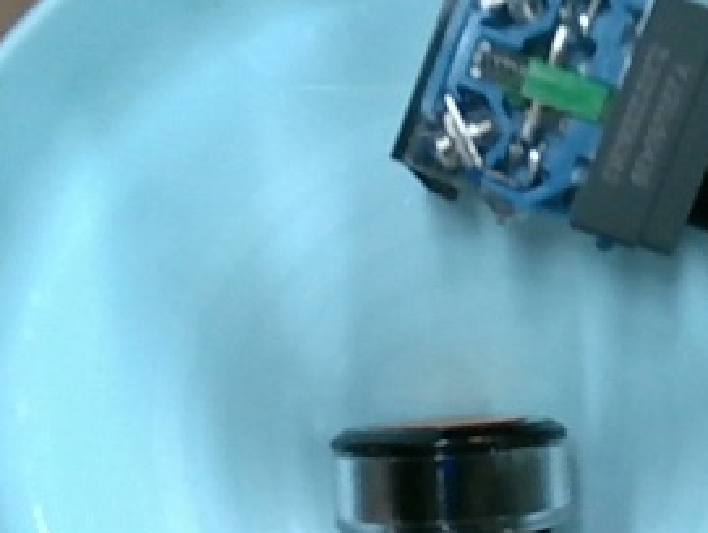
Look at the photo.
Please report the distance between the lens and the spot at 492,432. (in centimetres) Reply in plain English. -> That's 14.3 cm.
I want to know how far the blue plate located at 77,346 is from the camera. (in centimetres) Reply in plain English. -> That's 17.2 cm.
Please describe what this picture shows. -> The picture shows a blue and grey component with metal parts and a round, black-rimmed object on a glossy light blue surface that resembles a plate.
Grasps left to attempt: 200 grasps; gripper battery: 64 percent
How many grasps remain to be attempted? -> 200 grasps.
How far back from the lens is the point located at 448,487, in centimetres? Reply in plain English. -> Roughly 13.9 cm.
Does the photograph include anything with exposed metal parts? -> Yes, it does.
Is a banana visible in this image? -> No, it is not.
